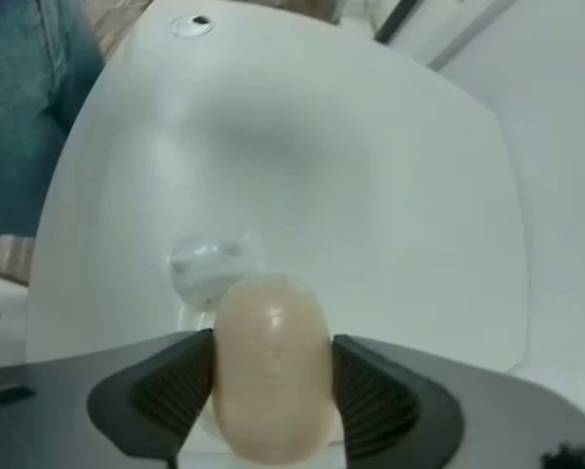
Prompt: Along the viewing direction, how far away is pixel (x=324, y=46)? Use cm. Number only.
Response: 28

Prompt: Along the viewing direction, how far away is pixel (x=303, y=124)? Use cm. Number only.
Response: 24

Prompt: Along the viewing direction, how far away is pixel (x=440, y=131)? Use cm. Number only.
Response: 31

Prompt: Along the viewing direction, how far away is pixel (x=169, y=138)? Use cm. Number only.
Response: 20

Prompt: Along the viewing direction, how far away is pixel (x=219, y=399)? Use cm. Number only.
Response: 10

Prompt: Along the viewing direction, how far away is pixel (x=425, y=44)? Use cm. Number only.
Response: 56

